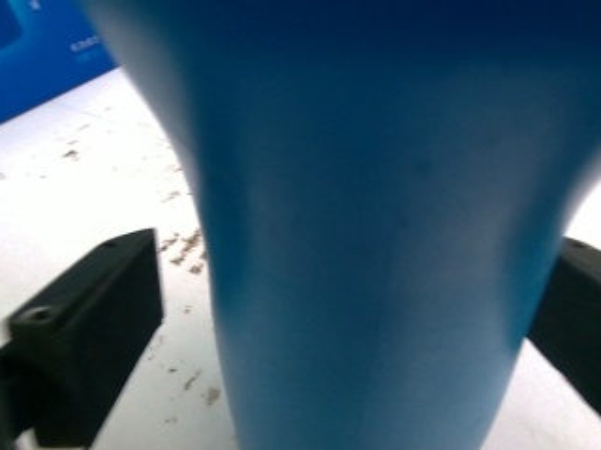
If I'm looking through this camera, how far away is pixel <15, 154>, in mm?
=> 262 mm.
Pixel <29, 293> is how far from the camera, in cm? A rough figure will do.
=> 18 cm.
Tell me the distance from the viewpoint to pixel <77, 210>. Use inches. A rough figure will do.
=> 9 in.
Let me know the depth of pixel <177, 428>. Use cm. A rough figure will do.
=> 14 cm.
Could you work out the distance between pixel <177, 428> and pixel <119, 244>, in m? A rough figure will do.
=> 0.08 m.
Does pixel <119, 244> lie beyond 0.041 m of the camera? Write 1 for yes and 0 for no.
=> 1
